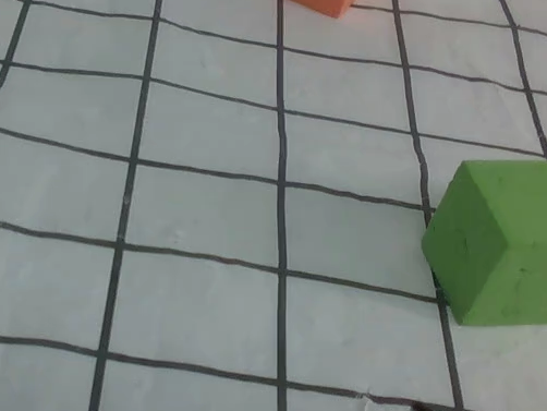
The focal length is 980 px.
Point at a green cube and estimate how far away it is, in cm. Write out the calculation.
Pixel: (519, 237)
Edges: (520, 161), (520, 324)
Size in the image = 324 − 161 = 163 px
True size ≈ 4.8 cm
Depth = focal length × true size / size in the image = 980 × 4.8 / 163 = 28.9 cm
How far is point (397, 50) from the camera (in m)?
0.401
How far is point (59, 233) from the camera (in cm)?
29.6
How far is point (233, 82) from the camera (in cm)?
36.7
